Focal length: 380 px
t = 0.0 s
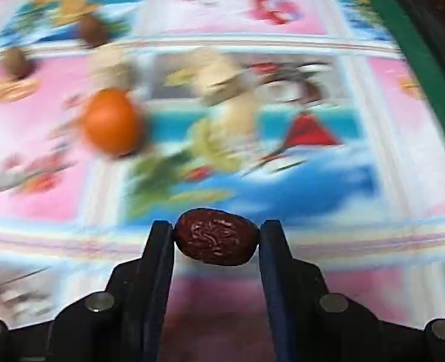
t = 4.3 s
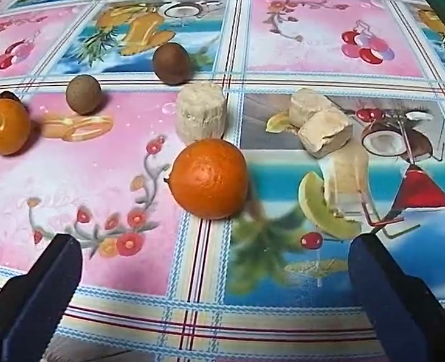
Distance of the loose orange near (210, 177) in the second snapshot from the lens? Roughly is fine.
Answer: Approx. 14 cm.
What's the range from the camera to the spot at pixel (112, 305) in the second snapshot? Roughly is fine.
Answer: Approx. 14 cm.
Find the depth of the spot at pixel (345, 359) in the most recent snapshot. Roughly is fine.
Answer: Approx. 12 cm.
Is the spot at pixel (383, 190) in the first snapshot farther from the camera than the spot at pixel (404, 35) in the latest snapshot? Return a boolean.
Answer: False
